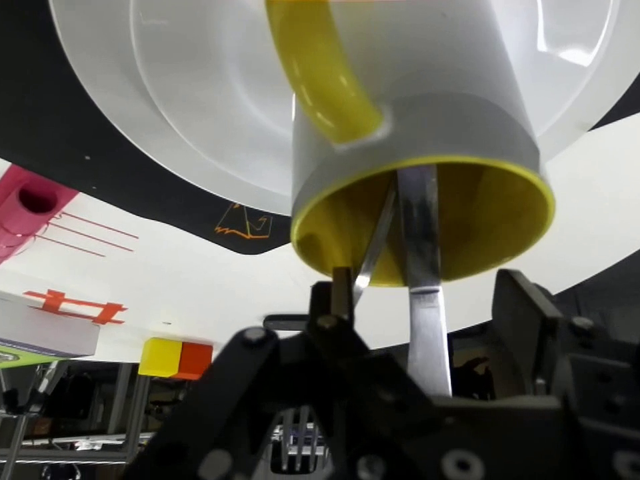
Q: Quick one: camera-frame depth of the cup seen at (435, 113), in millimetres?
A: 120 millimetres
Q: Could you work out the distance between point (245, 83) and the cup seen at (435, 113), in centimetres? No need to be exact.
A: 12 centimetres
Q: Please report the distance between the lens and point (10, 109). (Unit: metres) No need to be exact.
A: 0.26 metres
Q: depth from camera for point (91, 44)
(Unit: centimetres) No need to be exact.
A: 19 centimetres
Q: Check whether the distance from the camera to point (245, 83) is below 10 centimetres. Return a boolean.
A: false
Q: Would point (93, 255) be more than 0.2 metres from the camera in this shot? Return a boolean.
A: true
